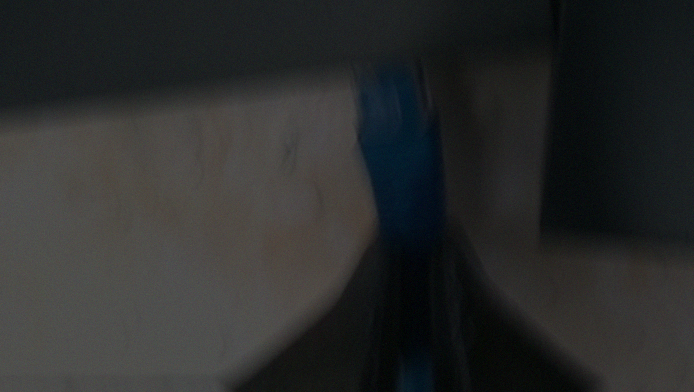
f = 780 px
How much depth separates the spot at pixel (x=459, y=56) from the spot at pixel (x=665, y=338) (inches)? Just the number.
1.3
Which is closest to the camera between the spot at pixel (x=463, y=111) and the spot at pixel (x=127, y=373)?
spot at pixel (x=463, y=111)
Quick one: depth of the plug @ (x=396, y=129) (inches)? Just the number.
5.0
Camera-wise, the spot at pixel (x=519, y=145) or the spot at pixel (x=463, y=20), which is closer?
spot at pixel (x=463, y=20)
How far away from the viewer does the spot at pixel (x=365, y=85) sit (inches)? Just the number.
5.0
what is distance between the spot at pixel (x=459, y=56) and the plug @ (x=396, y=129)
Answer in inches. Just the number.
0.7
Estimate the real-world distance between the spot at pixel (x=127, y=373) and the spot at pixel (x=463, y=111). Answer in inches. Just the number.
3.7
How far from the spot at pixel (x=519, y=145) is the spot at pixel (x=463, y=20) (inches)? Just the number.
1.5
